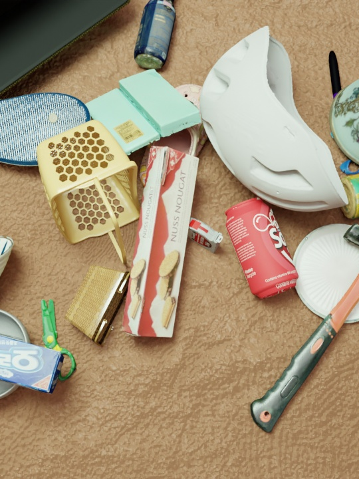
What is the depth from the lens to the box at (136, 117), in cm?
94.3
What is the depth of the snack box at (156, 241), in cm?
89.1
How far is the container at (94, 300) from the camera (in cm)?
90.6
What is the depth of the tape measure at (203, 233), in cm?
93.5
